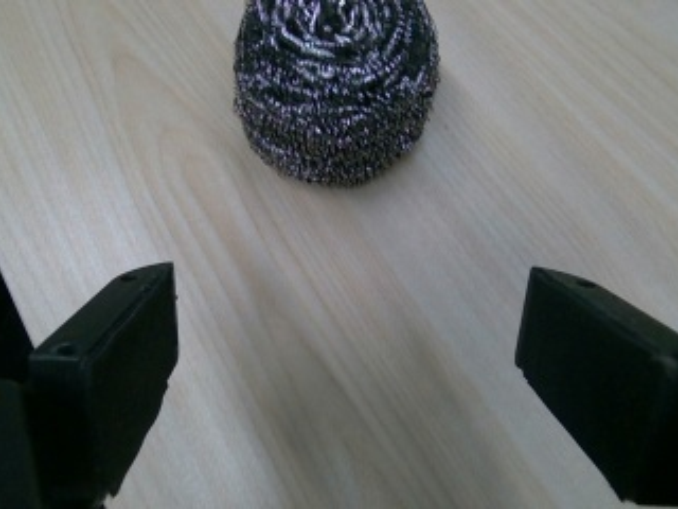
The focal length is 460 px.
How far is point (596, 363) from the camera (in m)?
0.073
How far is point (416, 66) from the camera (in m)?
0.121
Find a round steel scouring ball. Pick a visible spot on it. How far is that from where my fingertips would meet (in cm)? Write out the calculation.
Where the fingertips would meet: pixel (338, 281), depth ≈ 11.2 cm
Round steel scouring ball: pixel (335, 58), depth ≈ 11.8 cm
Ahead = object depth - fingertip depth = 11.8 - 11.2 = 0.6 cm
Right of the fingertips ≈ 0.0 cm
Down from the fingertips ≈ -5.7 cm
Total distance = sqrt(ahead^2 + right^2 + down^2) = sqrt(0.6^2 + 0.0^2 + (-5.7)^2) = 5.7 cm
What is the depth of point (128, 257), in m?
0.148
